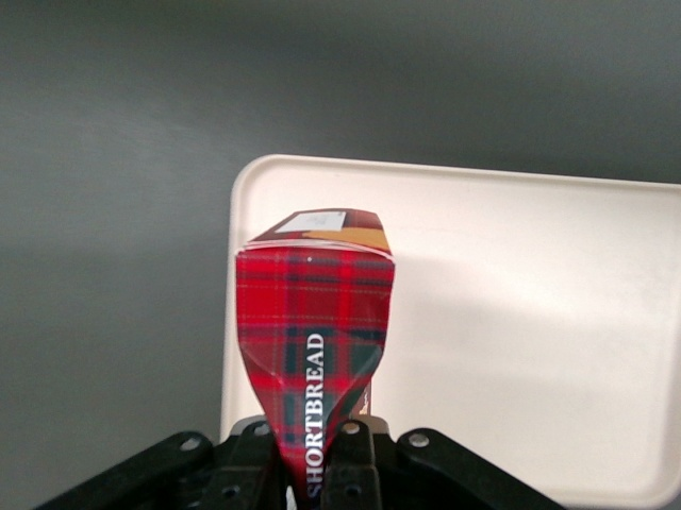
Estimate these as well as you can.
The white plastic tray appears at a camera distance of 34.2 cm.
